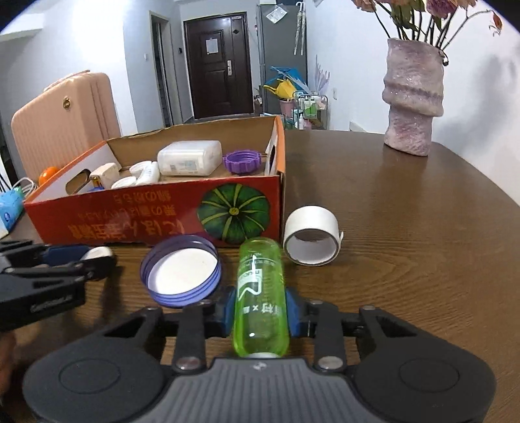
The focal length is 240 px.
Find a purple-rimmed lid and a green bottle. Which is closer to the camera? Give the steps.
Purple-rimmed lid: at (239, 162), depth ≈ 31.0 cm
Green bottle: at (260, 332), depth ≈ 10.8 cm
Depths: 10.8 < 31.0
Closer to the camera: green bottle
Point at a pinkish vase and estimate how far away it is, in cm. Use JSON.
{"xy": [414, 88], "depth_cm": 30.8}
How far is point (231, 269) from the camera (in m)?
0.190
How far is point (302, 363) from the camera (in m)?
0.056
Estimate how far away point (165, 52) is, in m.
2.667
